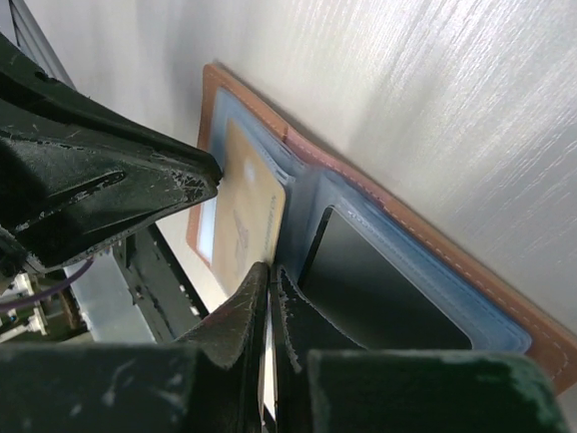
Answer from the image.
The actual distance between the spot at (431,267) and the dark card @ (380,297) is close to 2.0 centimetres.
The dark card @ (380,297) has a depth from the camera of 11.4 centimetres.
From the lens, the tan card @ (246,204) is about 15.3 centimetres away.
